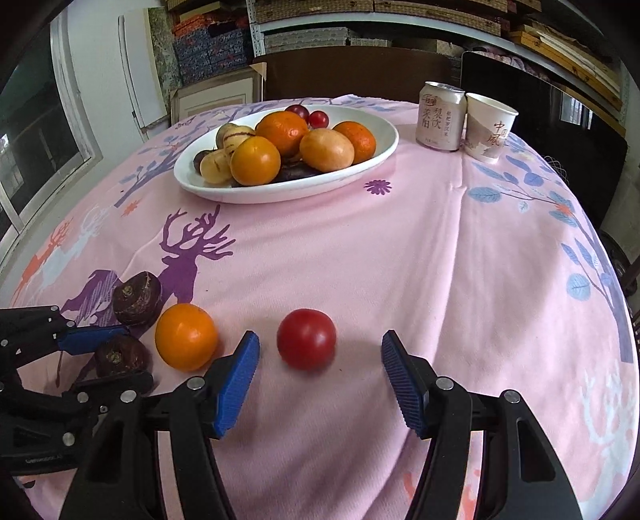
| Euclidean distance the white plate located at (384, 154) to the can located at (440, 118) | 5.4 inches. |
| the red tomato located at (306, 339) grasp width | 1.1 inches. |
| closest to lens, the red tomato located at (306, 339) or the can located at (440, 118) | The red tomato. |
| the red tomato located at (306, 339) → the paper cup located at (488, 128) length | 12.2 inches. |
